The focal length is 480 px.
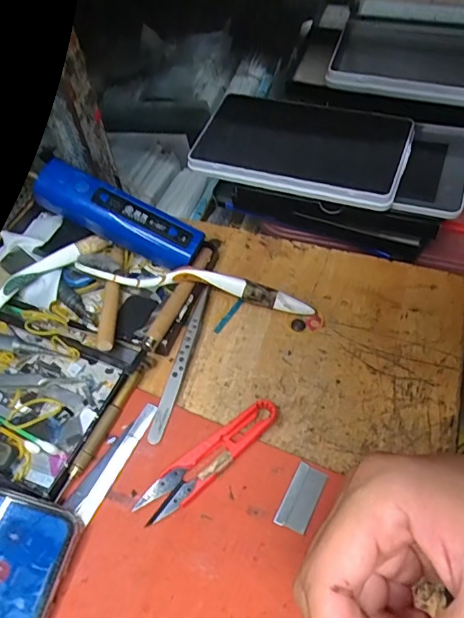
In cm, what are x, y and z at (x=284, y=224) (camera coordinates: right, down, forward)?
(4.7, -7.6, 43.4)

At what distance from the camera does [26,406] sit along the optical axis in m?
0.322

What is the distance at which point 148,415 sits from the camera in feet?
1.023

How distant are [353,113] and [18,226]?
30.2 centimetres

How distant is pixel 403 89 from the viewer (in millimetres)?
395

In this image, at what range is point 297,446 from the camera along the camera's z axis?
30.5cm

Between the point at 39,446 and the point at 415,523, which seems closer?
the point at 415,523

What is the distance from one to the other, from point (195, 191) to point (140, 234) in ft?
0.724

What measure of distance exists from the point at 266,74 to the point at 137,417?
1.753ft

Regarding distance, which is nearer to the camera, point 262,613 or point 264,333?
point 262,613

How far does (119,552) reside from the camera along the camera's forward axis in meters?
0.270

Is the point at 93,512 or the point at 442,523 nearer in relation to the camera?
the point at 442,523

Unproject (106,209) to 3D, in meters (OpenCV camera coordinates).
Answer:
(-0.091, -0.072, 0.352)

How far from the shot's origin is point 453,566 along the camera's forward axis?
0.564ft

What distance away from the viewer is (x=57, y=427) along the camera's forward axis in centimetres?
31.3

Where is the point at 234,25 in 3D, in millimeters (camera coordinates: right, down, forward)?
(3, -384, 655)

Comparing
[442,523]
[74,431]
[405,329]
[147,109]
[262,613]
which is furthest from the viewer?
[147,109]

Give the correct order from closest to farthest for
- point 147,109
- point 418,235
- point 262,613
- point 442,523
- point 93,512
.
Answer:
point 442,523
point 262,613
point 93,512
point 418,235
point 147,109

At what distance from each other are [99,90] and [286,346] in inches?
20.38

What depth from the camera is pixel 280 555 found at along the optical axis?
266mm

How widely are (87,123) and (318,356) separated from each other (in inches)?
9.12

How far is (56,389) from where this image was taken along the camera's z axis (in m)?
0.329

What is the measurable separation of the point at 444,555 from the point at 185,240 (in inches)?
10.12
